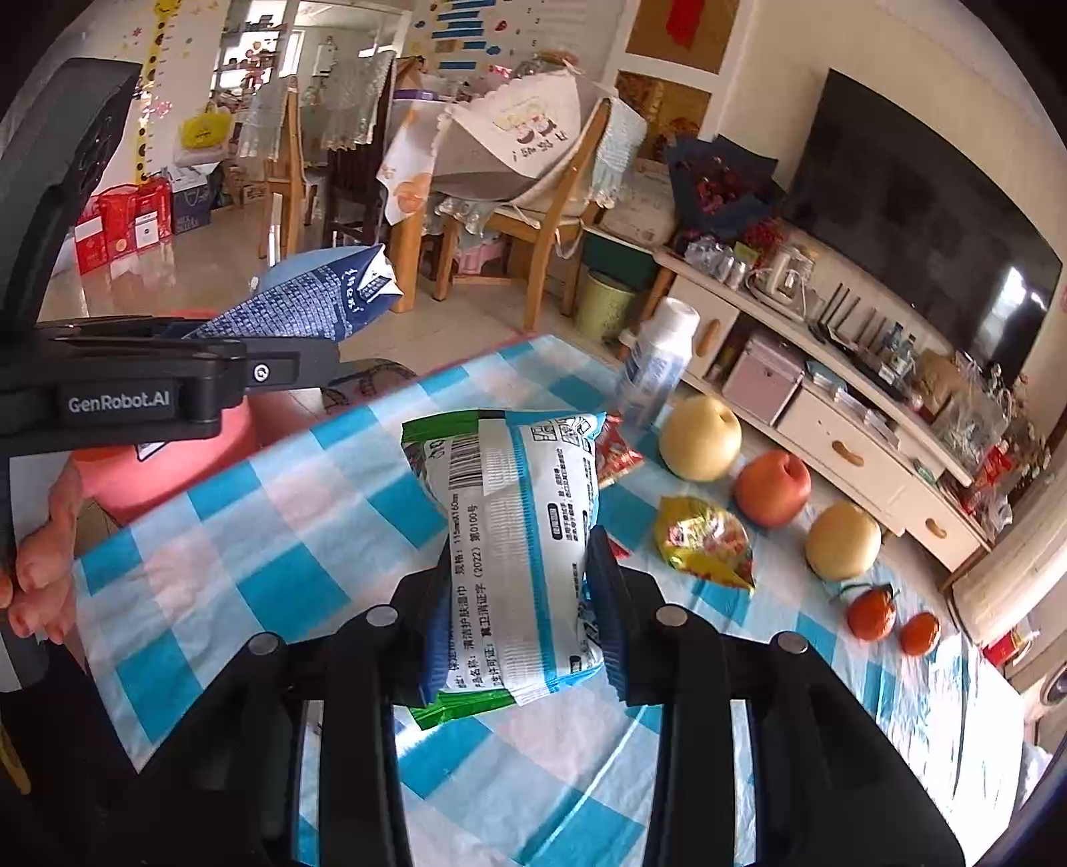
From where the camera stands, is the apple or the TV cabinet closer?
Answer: The apple
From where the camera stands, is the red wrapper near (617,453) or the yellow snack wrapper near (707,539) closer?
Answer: The yellow snack wrapper
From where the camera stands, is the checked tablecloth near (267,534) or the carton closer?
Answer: The carton
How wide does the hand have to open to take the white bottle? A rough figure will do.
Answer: 0.05 meters
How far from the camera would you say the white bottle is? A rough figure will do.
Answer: 0.37 meters
